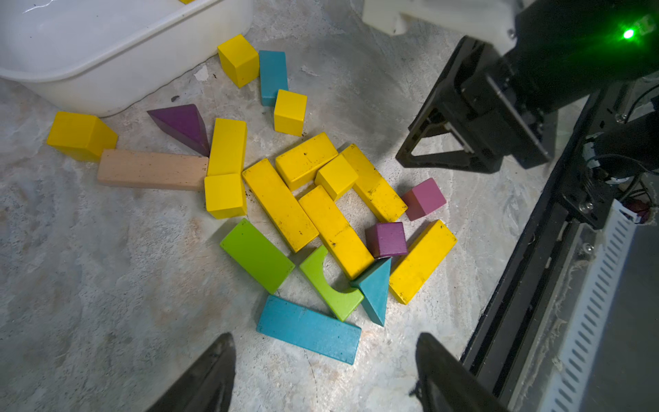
1. Identify the purple triangle and give its position relative to the camera as x, y, z in m, using the axes x right, y down, z forward.
-0.133, -0.076, 0.212
